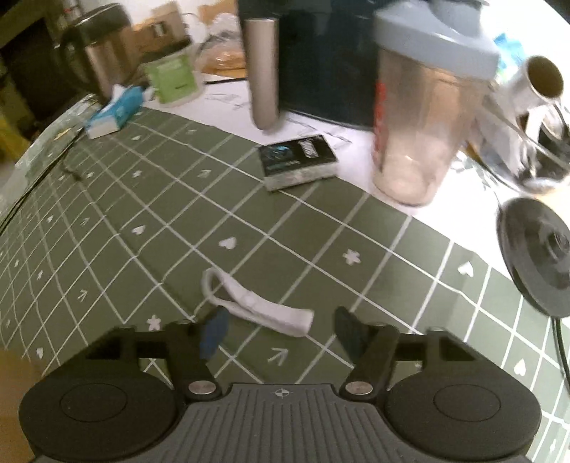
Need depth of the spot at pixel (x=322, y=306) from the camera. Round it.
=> About 19 cm
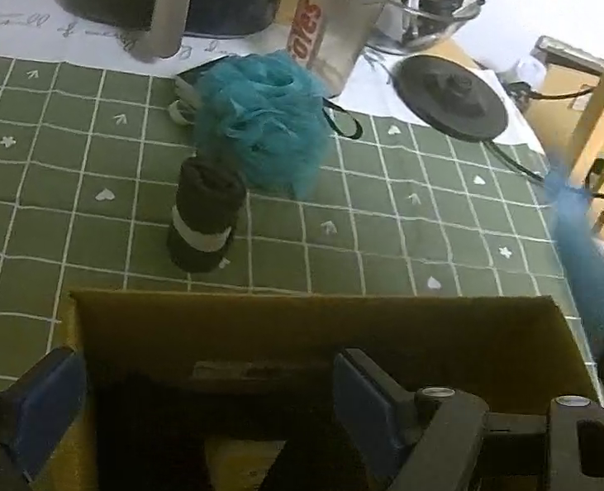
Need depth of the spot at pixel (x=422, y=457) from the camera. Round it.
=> About 8 cm
